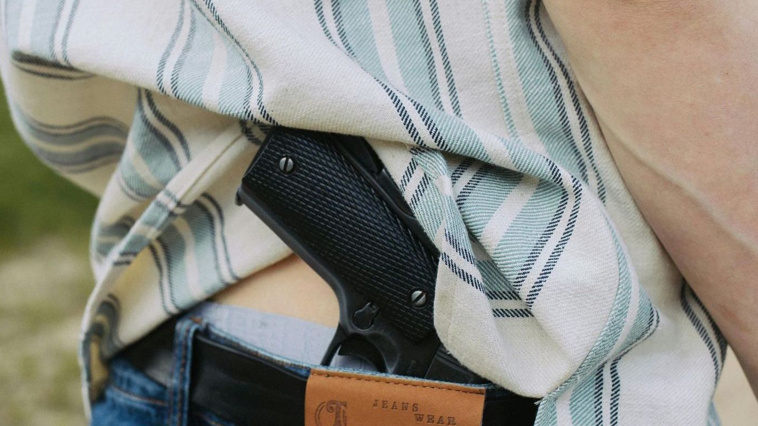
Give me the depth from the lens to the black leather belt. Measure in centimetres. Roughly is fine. 60
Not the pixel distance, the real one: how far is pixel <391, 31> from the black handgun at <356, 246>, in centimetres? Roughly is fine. 9
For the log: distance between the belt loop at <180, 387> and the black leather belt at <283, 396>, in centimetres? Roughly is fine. 6
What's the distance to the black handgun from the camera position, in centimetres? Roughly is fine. 59
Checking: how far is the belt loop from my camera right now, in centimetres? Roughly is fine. 64
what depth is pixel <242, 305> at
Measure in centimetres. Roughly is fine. 64
